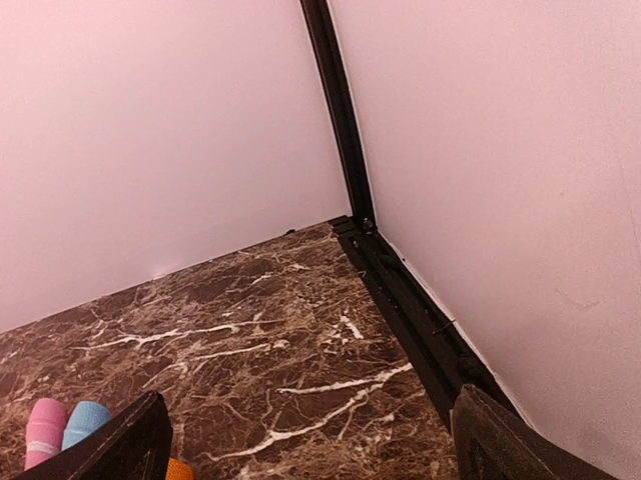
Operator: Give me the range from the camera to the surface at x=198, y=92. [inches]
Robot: 17.0 inches
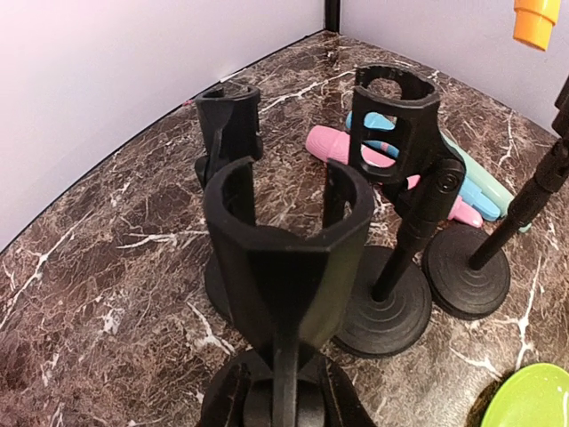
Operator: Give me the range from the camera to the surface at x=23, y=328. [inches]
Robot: 10.9 inches
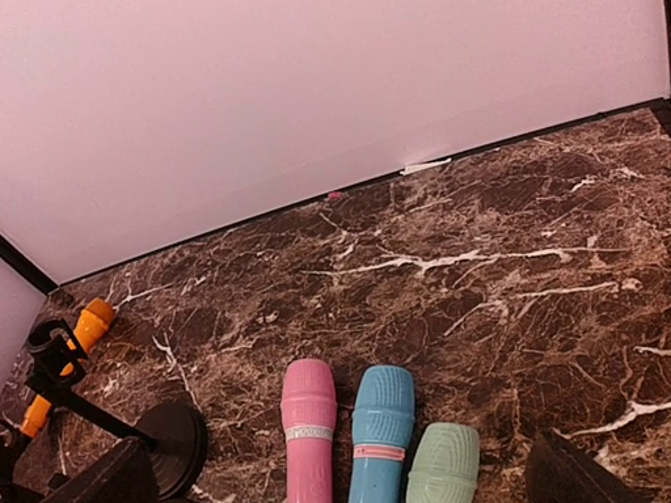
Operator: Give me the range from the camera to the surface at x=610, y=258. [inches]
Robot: 12.7 inches
